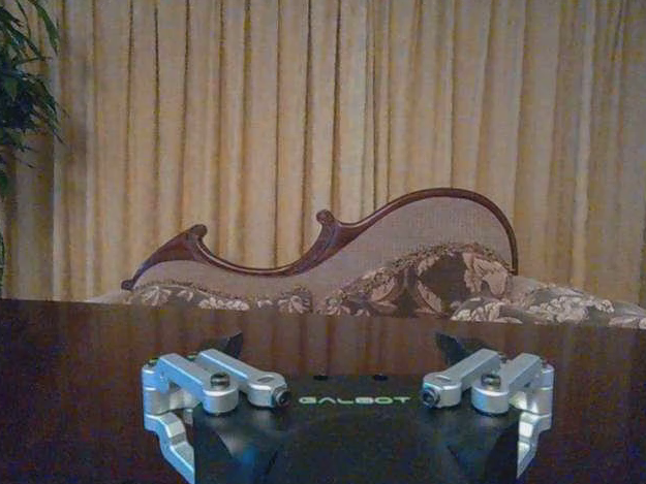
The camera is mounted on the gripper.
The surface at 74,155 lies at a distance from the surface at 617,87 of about 303 centimetres.
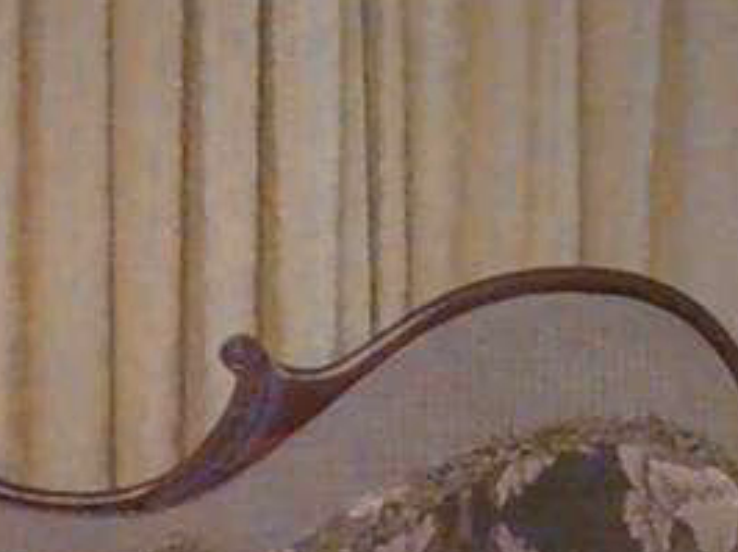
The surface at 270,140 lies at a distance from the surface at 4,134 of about 57 centimetres.
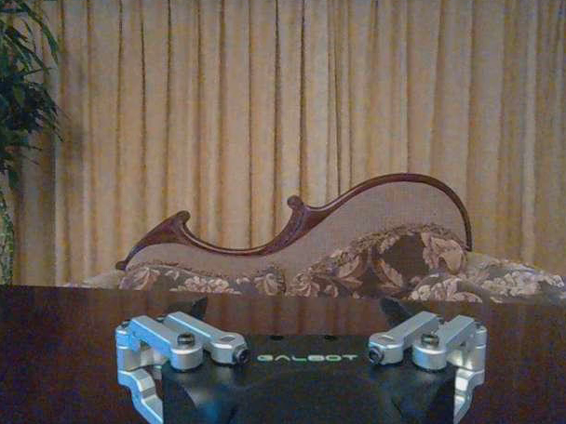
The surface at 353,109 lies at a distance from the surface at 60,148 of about 192 centimetres.
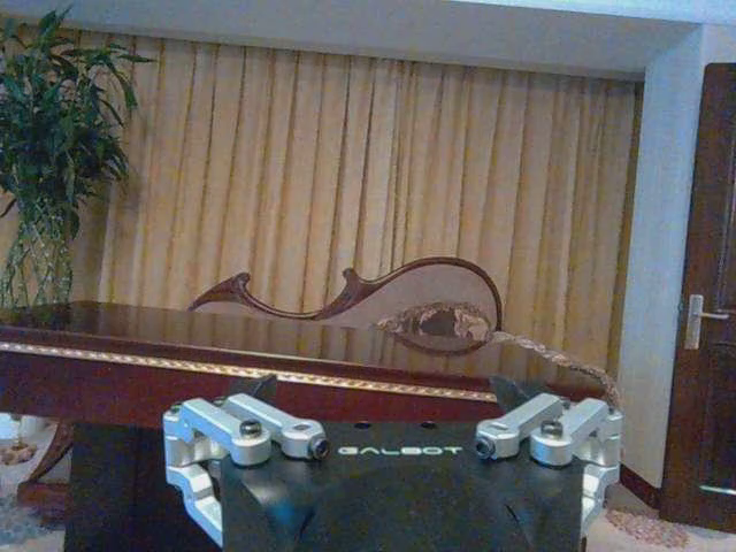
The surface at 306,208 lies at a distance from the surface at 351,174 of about 36 centimetres.
